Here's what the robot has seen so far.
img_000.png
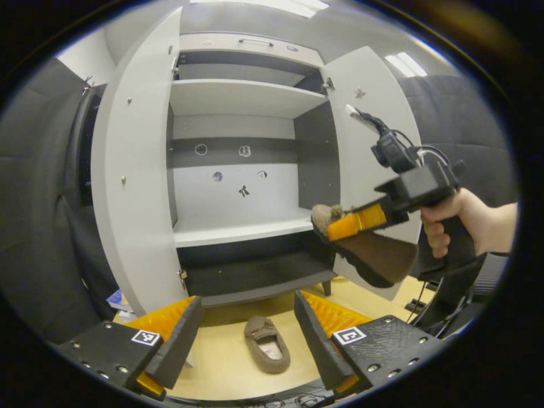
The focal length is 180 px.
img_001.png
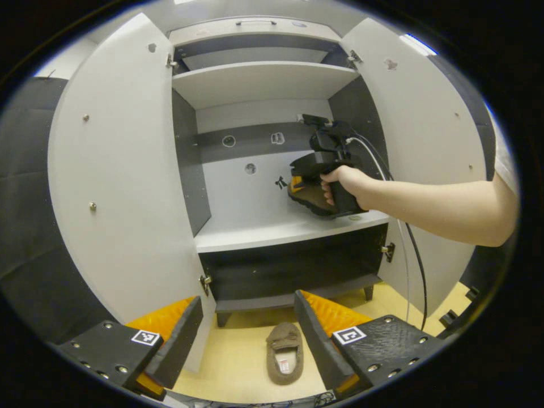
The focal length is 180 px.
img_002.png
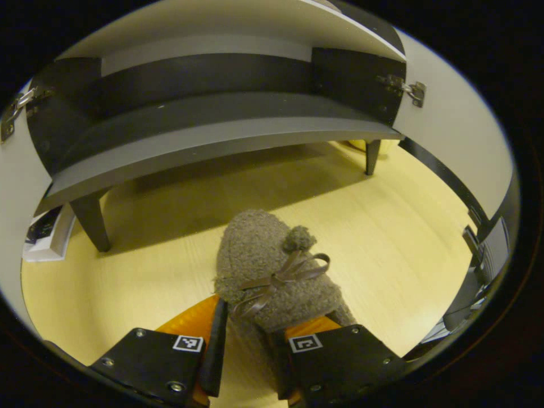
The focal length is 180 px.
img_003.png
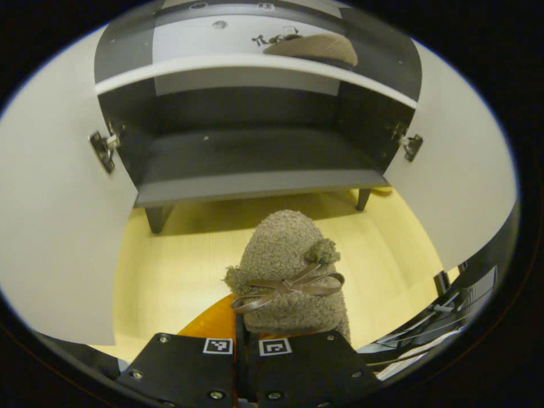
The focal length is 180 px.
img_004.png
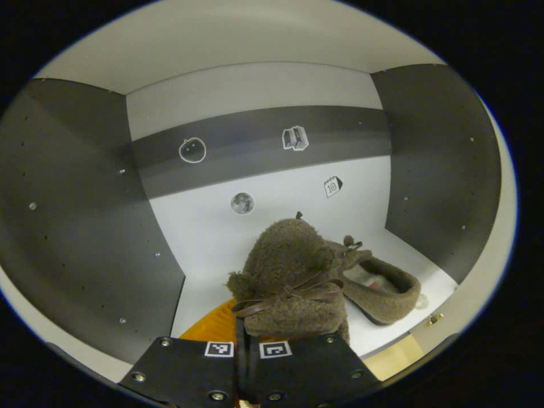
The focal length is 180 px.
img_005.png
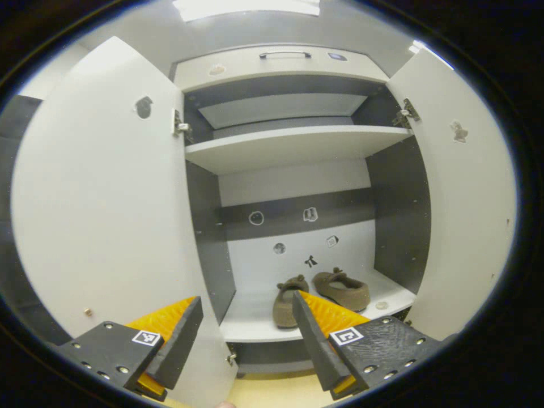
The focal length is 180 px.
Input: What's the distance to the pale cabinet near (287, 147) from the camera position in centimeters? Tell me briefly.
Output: Around 39.3 centimeters.
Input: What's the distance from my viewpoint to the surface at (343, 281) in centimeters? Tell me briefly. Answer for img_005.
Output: About 43.3 centimeters.
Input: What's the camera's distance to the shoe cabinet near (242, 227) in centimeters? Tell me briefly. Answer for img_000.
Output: 44.0 centimeters.
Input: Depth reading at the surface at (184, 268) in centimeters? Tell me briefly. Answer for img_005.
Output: About 24.1 centimeters.
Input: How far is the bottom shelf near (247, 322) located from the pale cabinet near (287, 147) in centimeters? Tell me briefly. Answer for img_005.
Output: Just about 49.9 centimeters.
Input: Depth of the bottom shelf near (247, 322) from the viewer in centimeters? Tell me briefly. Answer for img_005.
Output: About 36.8 centimeters from the camera.
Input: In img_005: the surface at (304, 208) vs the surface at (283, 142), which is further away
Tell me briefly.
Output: The surface at (304, 208).
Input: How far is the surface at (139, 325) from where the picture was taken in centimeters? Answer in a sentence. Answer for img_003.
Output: The camera is 14.1 centimeters from the surface at (139, 325).
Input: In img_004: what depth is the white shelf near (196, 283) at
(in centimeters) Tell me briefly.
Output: Maybe 32.8 centimeters.
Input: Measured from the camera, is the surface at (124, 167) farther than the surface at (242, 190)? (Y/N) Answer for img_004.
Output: N.
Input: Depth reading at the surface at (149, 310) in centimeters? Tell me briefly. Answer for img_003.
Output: Close to 16.2 centimeters.
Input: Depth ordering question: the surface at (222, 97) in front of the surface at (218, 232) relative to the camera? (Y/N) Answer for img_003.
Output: N.
